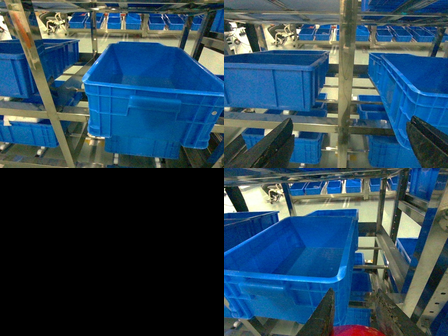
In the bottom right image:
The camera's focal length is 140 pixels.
1. does the camera sit more than 0.2m from the spot at (430, 308)
yes
2. Is it the spot at (429, 273) or the spot at (303, 256) that's farther from the camera?
The farther one is the spot at (303, 256).
3. Out of the spot at (292, 304) and the spot at (320, 319), which is closer in?
The spot at (320, 319).
4. the depth at the spot at (389, 235), in m?
Estimated at 1.019m.
5. Give the depth of the spot at (437, 223) relative to the camera. In m, please.
Around 0.256m.
6. How far is the spot at (292, 304) away from the spot at (430, 308), in m?
The distance is about 0.432m.
